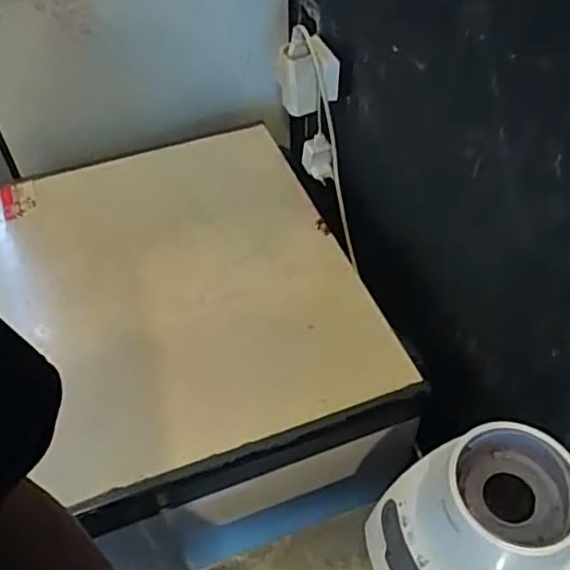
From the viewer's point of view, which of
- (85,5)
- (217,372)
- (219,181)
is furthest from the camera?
(219,181)

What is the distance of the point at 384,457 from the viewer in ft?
2.772

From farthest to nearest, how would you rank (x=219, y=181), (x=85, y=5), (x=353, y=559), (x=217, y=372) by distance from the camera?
(x=219, y=181) → (x=85, y=5) → (x=217, y=372) → (x=353, y=559)

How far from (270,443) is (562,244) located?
1.164 feet

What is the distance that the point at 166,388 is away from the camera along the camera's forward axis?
732 mm

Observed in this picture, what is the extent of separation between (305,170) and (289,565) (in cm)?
55.1

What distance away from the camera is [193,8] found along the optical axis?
890mm

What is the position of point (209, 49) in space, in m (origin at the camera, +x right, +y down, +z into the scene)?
(-0.116, -0.359, 0.947)

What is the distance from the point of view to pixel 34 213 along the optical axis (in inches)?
35.78

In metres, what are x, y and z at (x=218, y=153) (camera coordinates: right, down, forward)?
(-0.105, -0.208, 0.989)

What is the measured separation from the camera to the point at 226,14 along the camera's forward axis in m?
0.901

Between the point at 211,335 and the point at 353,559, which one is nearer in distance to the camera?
the point at 353,559

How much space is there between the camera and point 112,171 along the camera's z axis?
3.270 ft

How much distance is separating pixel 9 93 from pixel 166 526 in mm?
653

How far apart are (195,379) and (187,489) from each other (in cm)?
13.0

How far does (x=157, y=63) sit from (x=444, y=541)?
2.469 ft

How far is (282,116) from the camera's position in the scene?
102.8cm

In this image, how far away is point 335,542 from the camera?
2.226 feet

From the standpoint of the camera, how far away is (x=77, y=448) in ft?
2.172

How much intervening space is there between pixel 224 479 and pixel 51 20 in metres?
0.632

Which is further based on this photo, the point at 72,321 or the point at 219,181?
the point at 219,181

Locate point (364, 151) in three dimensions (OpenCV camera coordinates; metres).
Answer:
(0.106, -0.179, 0.835)

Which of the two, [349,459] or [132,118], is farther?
[132,118]
